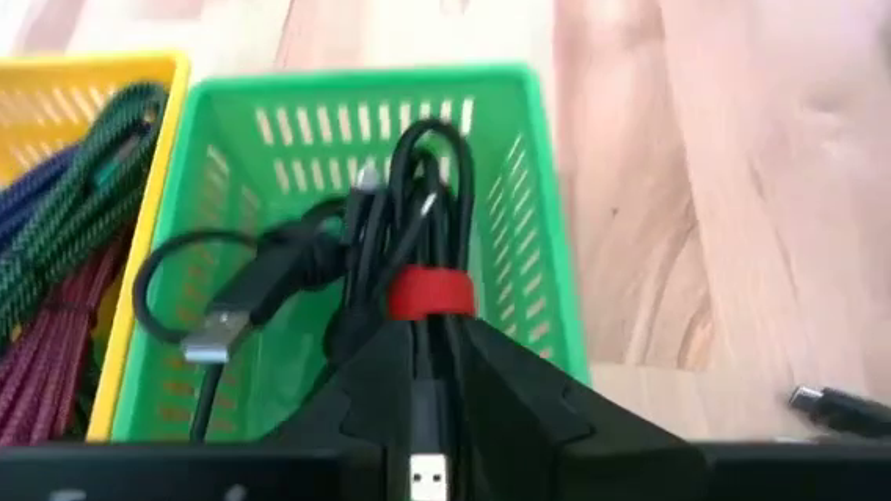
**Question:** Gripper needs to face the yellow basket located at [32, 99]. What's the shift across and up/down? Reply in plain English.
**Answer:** 143 mm to the left and 46 mm up should do it.

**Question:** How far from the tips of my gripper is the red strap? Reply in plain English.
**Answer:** About 44 mm from the red strap.

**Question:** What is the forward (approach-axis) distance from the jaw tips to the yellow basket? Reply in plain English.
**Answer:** Approximately 96 mm.

